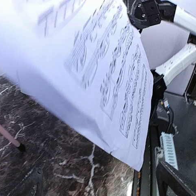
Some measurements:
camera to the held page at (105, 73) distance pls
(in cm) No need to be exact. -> 12cm
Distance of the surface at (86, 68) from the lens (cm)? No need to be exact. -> 10cm
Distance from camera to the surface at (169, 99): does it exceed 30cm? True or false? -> True
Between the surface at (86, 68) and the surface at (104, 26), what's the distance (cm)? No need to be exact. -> 6cm
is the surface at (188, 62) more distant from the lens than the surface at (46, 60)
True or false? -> True
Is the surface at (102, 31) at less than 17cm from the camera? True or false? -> True
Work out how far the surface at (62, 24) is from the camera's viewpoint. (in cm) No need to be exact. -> 8cm
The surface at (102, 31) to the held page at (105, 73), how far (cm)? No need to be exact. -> 4cm
